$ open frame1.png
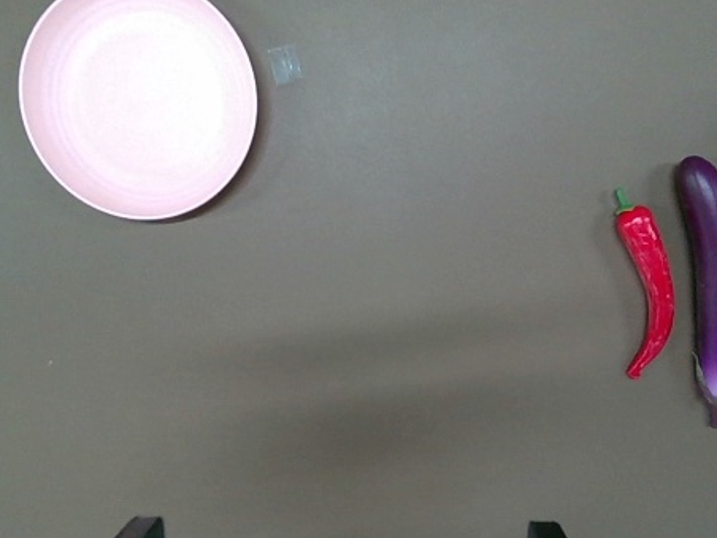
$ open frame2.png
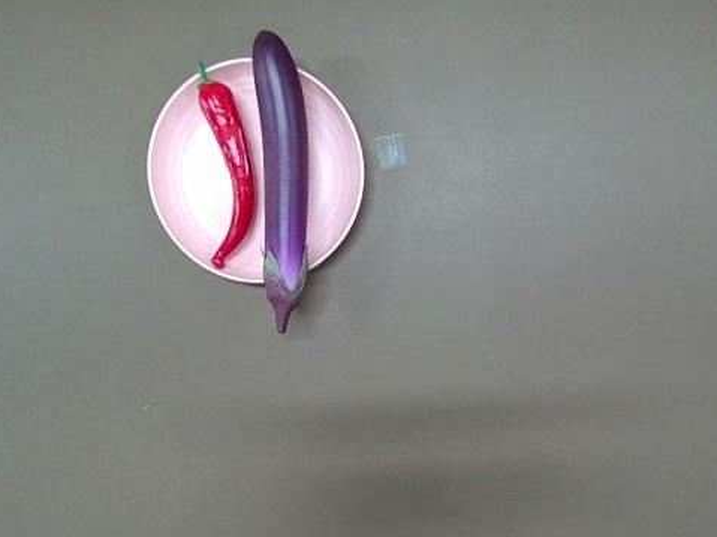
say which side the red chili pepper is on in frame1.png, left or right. right
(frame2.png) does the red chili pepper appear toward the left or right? left
